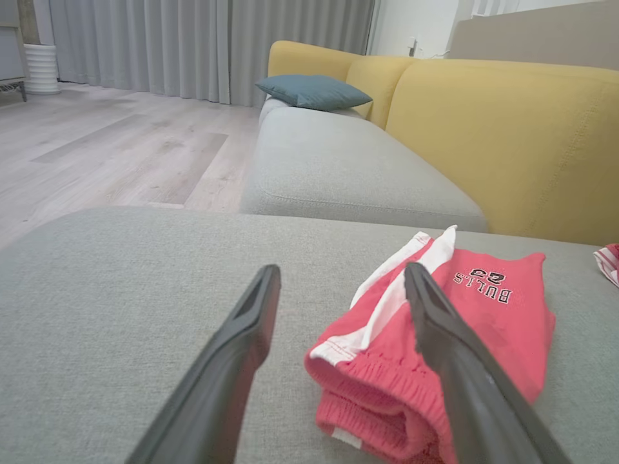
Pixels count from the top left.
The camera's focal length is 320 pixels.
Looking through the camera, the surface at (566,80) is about 0.605 meters away.
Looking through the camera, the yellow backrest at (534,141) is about 0.638 meters away.
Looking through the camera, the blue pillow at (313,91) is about 1.619 meters away.
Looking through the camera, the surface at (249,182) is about 0.726 meters away.
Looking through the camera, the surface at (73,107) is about 2.416 meters away.
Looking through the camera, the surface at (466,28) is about 1.501 meters away.
